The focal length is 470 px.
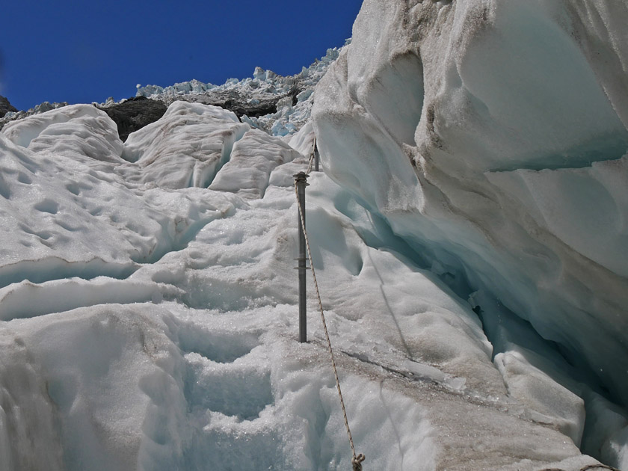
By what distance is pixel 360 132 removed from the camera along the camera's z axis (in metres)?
4.61

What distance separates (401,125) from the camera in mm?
3887

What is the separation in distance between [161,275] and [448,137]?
2359 mm

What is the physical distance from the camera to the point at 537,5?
2336 mm

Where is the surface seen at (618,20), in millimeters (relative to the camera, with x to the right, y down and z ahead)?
(1310, -924, 2018)

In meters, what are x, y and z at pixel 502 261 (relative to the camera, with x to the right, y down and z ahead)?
(1.56, 0.21, 3.87)

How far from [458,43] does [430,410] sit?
208 cm

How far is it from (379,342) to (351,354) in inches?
13.4

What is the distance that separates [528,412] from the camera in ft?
9.00

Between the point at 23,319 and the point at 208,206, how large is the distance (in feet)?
9.69

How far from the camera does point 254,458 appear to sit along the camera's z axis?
241 cm

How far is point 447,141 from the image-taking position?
323cm

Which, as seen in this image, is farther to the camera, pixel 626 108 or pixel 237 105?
pixel 237 105

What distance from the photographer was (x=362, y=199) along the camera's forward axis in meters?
5.53

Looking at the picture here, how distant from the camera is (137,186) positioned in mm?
6113

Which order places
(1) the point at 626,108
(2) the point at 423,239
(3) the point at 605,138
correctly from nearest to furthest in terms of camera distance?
1. (1) the point at 626,108
2. (3) the point at 605,138
3. (2) the point at 423,239

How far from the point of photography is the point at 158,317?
2961 mm

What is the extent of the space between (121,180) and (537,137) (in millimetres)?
4875

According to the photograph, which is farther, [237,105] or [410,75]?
[237,105]

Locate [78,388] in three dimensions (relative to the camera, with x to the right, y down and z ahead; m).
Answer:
(-1.14, 0.74, 2.28)

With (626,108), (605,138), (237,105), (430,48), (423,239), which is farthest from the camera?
(237,105)

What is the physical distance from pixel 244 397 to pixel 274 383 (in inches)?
7.2

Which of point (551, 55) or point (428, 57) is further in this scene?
point (428, 57)
